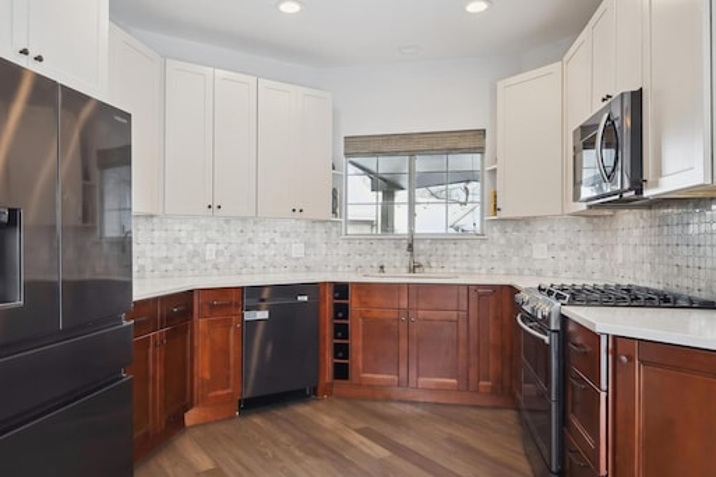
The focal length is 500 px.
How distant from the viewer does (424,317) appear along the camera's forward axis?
3.63 meters

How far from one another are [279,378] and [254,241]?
3.73 ft

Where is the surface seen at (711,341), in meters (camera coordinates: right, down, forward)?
(0.97, 0.28, 1.47)

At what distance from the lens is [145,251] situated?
341cm

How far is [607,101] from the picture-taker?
2.52m

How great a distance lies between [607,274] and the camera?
11.5ft

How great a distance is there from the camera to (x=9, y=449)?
1460mm

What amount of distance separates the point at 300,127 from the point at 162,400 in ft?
7.31

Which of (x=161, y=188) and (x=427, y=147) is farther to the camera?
(x=427, y=147)

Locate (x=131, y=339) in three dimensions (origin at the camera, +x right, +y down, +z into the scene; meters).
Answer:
(-0.97, 0.43, 2.09)

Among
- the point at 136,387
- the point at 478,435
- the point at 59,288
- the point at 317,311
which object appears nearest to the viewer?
the point at 59,288

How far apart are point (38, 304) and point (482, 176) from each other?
11.4 ft

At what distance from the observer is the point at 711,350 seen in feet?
4.86

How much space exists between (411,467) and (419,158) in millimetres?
2562

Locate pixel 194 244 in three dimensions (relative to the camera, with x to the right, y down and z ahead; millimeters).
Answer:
(-1236, 47, 3721)

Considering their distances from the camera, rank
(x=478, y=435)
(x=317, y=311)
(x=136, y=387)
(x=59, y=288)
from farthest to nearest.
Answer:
1. (x=317, y=311)
2. (x=478, y=435)
3. (x=136, y=387)
4. (x=59, y=288)

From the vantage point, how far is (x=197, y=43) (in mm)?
3722

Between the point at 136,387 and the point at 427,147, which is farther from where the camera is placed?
the point at 427,147

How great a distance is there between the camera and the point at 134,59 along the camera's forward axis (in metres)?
2.95

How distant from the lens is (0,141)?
1413 mm

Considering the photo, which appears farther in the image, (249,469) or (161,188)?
(161,188)

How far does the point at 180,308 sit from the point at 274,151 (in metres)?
1.45

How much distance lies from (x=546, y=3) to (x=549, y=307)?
2003 millimetres
